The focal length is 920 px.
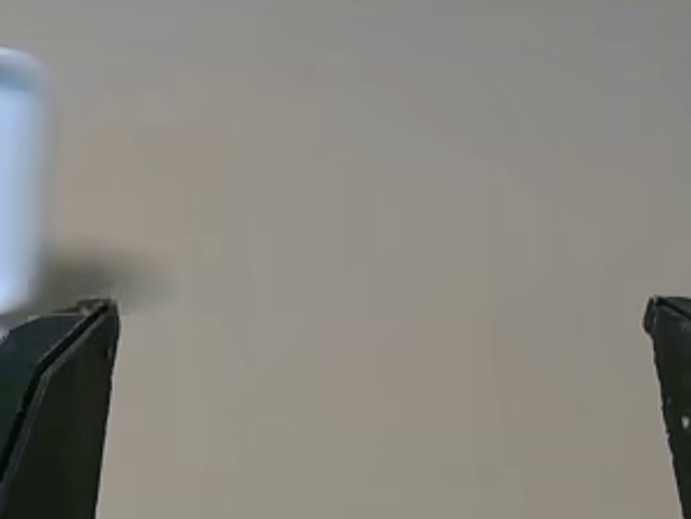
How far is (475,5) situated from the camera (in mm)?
659

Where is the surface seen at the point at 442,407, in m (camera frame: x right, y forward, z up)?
(0.030, 0.291, -0.047)

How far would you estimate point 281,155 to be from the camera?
1.407 ft

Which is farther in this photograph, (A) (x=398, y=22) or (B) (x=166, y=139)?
(A) (x=398, y=22)

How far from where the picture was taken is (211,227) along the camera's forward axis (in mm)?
368

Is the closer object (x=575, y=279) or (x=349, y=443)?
(x=349, y=443)

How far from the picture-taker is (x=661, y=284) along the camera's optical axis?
36.7 cm

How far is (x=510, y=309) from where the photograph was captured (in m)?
0.34

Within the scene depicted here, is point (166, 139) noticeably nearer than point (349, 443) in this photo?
No

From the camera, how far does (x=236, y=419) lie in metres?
0.28

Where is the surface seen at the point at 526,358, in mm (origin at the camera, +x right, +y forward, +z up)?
(62, 317, -34)

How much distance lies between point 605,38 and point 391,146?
0.821ft

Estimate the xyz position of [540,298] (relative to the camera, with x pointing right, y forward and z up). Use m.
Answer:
(0.073, 0.350, -0.015)

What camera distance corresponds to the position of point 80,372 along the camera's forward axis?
3.90 inches

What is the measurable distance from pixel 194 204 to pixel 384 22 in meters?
0.27

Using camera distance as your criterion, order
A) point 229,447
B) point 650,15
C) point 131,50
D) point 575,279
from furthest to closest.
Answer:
point 650,15
point 131,50
point 575,279
point 229,447

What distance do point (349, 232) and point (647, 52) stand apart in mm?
327

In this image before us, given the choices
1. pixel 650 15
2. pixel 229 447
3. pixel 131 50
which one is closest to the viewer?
pixel 229 447

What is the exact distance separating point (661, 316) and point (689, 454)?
18 mm

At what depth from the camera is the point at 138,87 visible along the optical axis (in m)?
0.48

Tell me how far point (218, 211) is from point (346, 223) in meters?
0.05

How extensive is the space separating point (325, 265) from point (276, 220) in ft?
0.12

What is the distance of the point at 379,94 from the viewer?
0.50 metres
